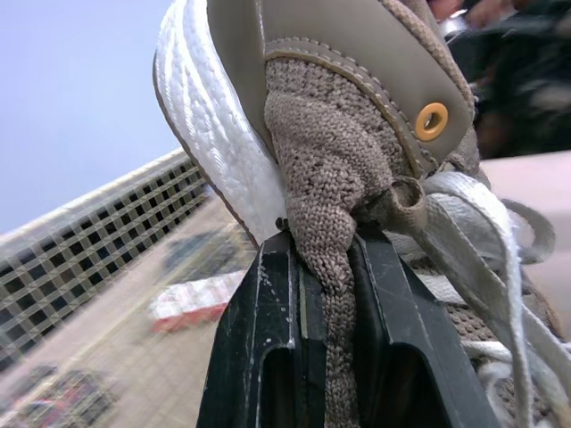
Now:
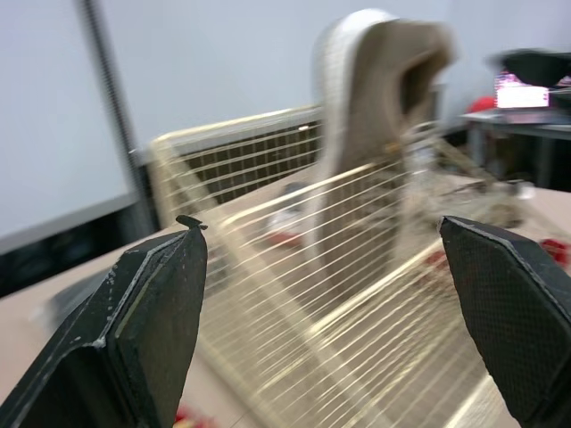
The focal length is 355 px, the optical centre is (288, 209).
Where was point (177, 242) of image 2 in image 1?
on the gripper
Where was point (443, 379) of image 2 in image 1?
out of view
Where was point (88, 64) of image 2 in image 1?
out of view
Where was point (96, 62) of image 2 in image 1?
out of view
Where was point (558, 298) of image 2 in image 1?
on the gripper
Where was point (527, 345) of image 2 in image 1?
on the gripper
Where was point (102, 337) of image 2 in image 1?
on the gripper
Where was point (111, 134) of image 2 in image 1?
out of view
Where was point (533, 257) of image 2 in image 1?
on the gripper
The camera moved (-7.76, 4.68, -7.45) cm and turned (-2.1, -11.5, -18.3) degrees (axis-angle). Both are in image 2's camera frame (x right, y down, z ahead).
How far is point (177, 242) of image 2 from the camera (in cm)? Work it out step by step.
Same point in image 1: it moves with the camera, so can't triangulate
Estimated depth: about 8.2 cm
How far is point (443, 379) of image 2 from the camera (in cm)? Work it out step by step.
Same point in image 1: out of view, so can't triangulate
Estimated depth: about 29.6 cm
